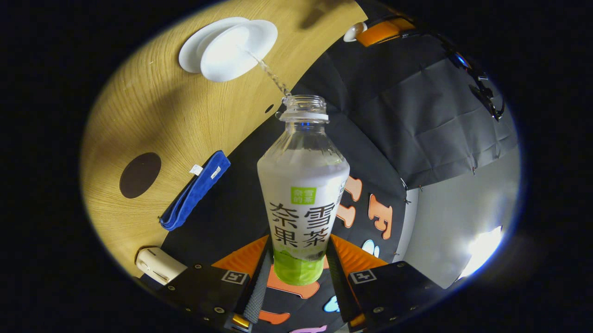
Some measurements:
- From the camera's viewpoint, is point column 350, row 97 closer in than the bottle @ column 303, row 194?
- Nope.
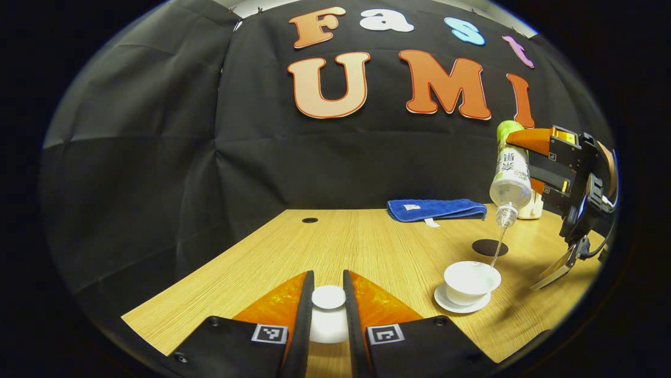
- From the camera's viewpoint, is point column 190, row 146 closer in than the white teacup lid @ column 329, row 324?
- Nope.
